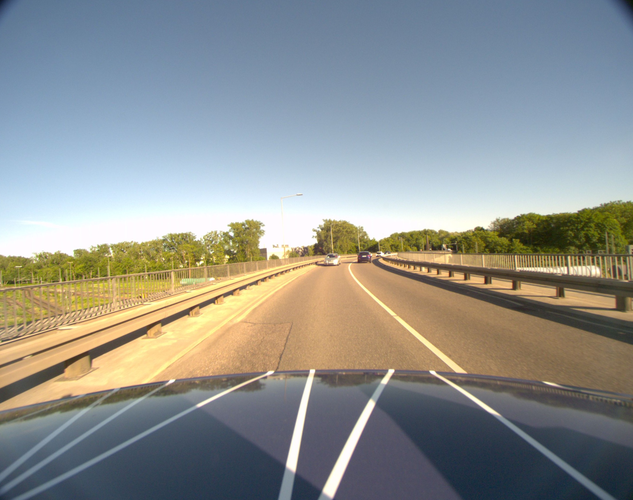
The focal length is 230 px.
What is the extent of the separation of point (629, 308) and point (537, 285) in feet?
5.13

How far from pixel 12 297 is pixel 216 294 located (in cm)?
352

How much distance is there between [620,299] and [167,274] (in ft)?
40.0

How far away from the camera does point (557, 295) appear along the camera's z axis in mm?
6224

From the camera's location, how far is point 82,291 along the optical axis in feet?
18.1

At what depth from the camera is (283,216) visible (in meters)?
28.4

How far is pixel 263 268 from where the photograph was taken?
19914 millimetres

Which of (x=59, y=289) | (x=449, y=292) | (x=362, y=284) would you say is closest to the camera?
(x=59, y=289)

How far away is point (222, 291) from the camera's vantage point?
20.7 ft

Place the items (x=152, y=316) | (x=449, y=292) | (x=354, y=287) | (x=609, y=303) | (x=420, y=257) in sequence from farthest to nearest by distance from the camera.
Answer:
1. (x=420, y=257)
2. (x=354, y=287)
3. (x=449, y=292)
4. (x=609, y=303)
5. (x=152, y=316)

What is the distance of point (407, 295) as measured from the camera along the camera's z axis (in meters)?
8.44

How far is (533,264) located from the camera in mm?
10206

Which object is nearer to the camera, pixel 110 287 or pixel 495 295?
pixel 110 287

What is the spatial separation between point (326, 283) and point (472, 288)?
248 inches

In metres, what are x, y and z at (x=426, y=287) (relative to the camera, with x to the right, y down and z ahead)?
(4.73, 1.61, 10.11)

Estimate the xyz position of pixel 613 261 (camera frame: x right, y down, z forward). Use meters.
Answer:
(9.03, 0.37, 7.23)

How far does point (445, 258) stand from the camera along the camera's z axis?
59.0ft

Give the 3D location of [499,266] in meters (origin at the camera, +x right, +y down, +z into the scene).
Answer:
(9.35, 0.82, 12.07)

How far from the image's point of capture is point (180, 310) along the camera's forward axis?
4.55 metres

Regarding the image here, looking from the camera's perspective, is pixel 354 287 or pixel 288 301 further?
pixel 354 287

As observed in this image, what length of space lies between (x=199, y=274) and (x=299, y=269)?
1211cm

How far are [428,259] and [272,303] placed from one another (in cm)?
1859

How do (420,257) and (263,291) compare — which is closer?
(263,291)
